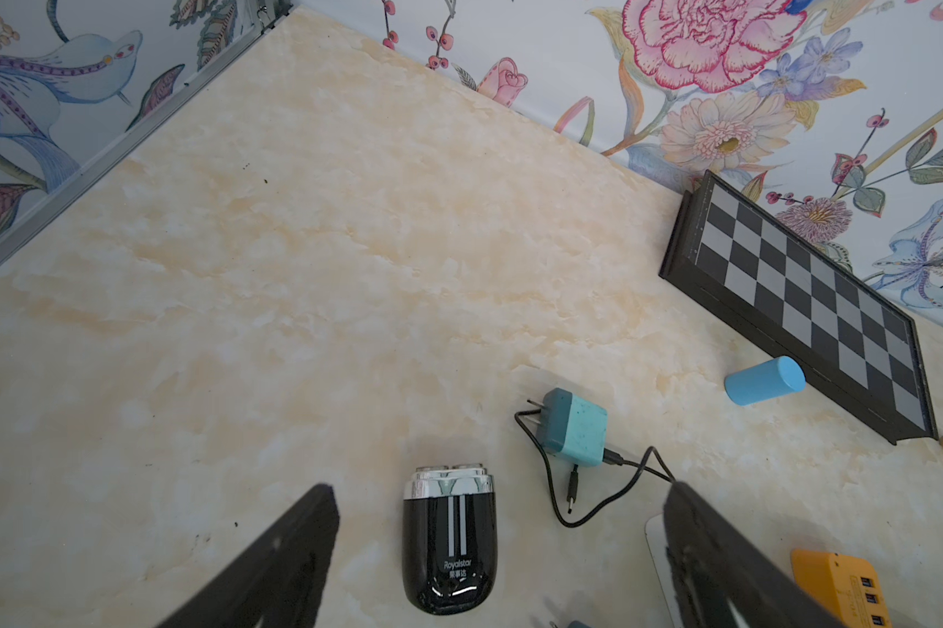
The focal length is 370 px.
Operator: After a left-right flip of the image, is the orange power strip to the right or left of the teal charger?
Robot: Left.
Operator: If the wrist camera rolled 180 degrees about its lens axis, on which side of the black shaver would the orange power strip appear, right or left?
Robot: Left.
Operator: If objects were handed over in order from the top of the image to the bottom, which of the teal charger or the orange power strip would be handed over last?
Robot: The orange power strip.
